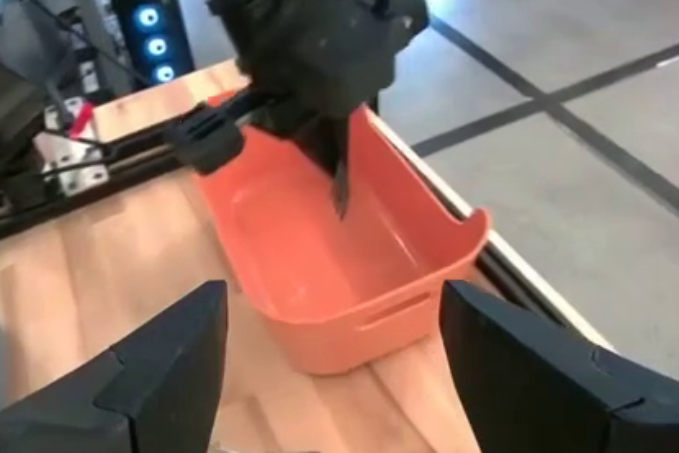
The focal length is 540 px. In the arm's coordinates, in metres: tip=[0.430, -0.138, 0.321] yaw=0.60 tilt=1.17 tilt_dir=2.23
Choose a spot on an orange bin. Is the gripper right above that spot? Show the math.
Orange bin: at (341, 277)
Where the gripper would land: below the image
Gap right in the image ≈ -0.011 m
Gap up in the image ≈ 0.255 m
Image right, in the arm's axes = (cos(yaw), sin(yaw)) = (cos(0.60), sin(0.60)) = (0.825, 0.565)
Image up, in the arm's axes = (-sin(yaw), cos(yaw)) = (-0.565, 0.825)
Move = gap right * image right + gap up * image up = -0.011 * (0.825, 0.565) + 0.255 * (-0.565, 0.825) = (-0.153, 0.204) m
Goal = tip + move = (0.430, -0.138) + (-0.153, 0.204) = (0.277, 0.066) m
Distance to move = sqrt((-0.153)^2 + 0.204^2) = 0.255 m
Lined up (within 0.02 m)? 0.255 >= 0.02, so no
